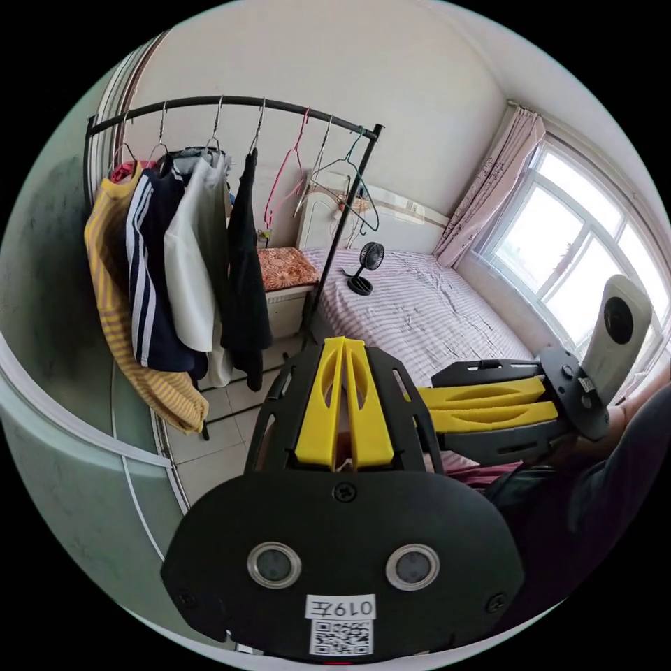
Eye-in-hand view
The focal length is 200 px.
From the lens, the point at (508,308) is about 94.1in away.
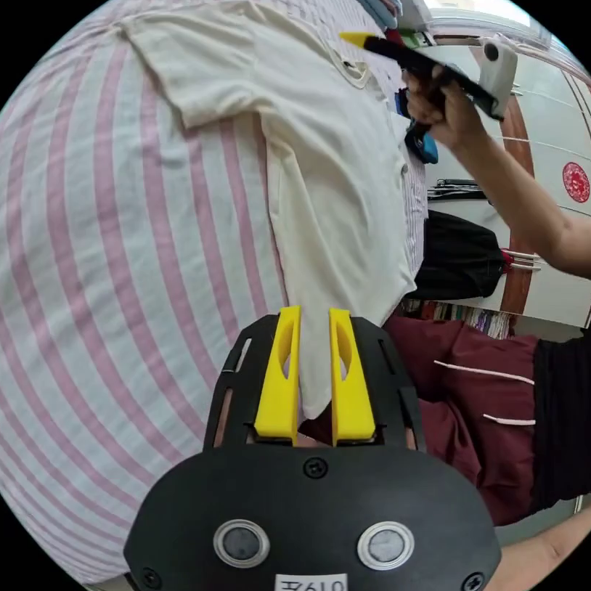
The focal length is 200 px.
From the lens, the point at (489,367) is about 12.7in away.
